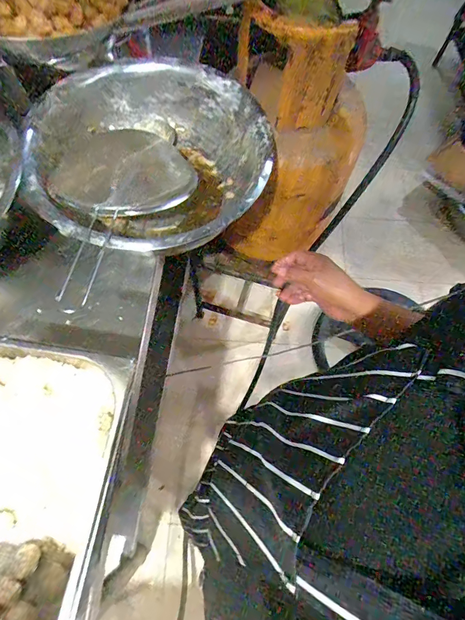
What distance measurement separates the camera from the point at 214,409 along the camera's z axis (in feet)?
4.20

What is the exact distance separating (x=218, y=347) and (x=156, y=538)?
2.045 feet

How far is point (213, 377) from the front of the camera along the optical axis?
1.27 metres

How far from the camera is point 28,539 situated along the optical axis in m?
0.42

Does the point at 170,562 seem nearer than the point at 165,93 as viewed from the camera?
No

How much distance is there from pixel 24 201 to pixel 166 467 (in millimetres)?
976

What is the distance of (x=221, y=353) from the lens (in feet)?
4.31

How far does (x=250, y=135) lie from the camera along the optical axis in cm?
55.9

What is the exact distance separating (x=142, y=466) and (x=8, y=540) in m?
0.77

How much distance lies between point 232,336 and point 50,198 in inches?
35.20

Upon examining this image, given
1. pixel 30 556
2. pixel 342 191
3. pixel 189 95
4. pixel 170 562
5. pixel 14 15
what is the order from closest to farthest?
pixel 30 556 < pixel 14 15 < pixel 189 95 < pixel 342 191 < pixel 170 562

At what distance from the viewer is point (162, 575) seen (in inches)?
42.55

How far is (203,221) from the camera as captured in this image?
1.898ft

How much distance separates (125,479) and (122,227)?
83.2 centimetres

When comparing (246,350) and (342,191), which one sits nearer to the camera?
(342,191)

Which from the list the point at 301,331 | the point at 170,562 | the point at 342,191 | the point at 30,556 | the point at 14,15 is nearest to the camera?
the point at 30,556

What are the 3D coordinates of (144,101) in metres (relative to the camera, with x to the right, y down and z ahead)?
(-0.150, -0.356, 0.628)

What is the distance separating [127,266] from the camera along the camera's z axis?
574 mm

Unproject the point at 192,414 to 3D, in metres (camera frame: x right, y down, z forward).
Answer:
(-0.139, 0.360, 1.260)

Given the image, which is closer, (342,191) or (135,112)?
(135,112)

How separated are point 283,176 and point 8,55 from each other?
1.500 feet

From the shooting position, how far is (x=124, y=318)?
53.4cm

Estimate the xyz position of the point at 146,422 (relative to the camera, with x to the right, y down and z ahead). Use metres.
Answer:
(-0.283, 0.370, 1.202)
